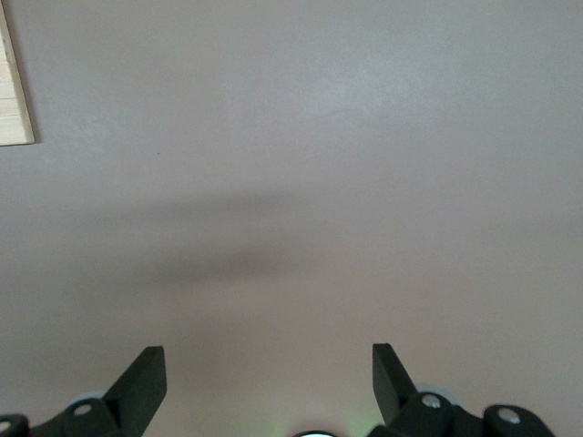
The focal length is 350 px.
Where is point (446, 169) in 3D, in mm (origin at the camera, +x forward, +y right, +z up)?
(527, 230, 75)

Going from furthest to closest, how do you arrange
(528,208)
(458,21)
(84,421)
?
(528,208) > (458,21) > (84,421)

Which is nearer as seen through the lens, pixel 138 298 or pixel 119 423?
pixel 119 423

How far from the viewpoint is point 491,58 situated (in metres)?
0.489

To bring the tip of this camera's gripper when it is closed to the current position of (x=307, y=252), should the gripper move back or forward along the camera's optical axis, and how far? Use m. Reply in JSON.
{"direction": "forward", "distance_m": 0.398}

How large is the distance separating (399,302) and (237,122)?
1.261 feet

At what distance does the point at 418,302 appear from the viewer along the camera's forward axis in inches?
22.75

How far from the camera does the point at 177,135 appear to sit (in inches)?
20.60

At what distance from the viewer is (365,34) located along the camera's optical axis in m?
0.485

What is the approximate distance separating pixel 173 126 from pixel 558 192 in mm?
589

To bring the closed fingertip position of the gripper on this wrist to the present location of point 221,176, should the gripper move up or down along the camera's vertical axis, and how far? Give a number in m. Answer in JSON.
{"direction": "up", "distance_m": 0.126}

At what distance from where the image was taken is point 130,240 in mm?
563

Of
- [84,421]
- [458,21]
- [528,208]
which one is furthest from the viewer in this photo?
[528,208]

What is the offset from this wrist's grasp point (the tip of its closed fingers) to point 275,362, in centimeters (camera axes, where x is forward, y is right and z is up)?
(44.5, -2.1, -18.8)

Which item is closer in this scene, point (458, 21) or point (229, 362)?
point (458, 21)

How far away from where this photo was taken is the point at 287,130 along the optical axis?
20.41 inches

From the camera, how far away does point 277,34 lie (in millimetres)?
488

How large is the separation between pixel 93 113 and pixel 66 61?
0.078 metres

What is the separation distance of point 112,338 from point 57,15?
1.651 ft

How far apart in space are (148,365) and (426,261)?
1.659ft

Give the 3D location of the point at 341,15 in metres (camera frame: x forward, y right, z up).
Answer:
(0.481, 0.065, 0.282)

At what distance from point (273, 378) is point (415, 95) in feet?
1.693

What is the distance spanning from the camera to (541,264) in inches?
21.97

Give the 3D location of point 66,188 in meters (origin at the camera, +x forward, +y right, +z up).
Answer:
(0.544, -0.354, 0.050)

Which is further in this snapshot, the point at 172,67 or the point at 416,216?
the point at 416,216

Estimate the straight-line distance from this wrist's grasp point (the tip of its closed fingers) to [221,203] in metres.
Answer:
0.404

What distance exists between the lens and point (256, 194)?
542 millimetres
